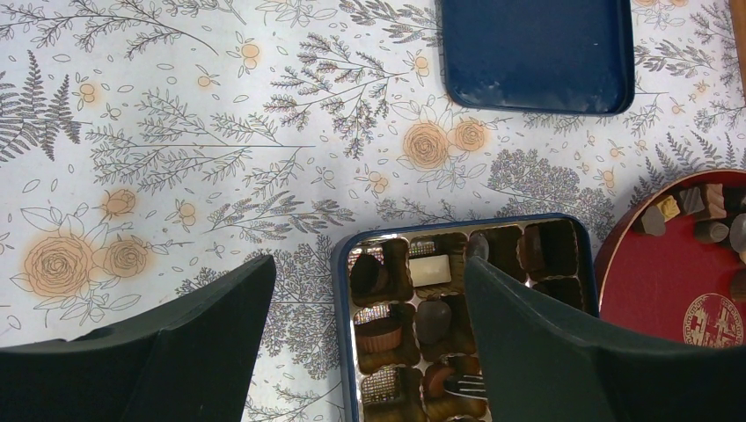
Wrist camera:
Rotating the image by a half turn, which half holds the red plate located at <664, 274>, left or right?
Left.
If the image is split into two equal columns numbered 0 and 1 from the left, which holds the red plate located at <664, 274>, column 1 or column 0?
Column 1.
